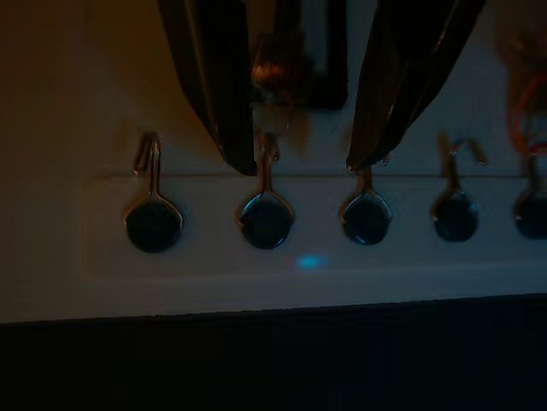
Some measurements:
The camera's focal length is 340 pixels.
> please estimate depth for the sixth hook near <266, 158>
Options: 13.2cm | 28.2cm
13.2cm
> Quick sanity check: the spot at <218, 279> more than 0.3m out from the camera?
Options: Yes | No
No
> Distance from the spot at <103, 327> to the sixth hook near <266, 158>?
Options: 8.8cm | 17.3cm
8.8cm
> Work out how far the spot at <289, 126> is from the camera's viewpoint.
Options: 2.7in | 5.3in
5.3in
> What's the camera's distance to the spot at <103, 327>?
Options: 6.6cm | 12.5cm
12.5cm
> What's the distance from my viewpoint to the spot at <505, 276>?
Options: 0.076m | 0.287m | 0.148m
0.148m
